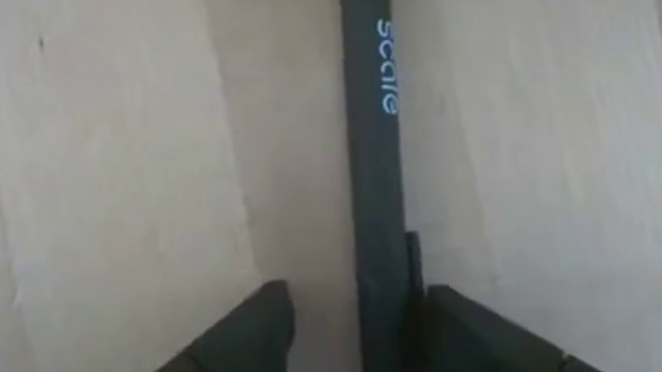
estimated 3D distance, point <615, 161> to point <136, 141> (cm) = 9
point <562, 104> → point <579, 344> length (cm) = 4
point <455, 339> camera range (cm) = 8
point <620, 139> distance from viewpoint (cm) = 10
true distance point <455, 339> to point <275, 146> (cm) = 4
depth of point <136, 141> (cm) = 9
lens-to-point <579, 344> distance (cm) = 10
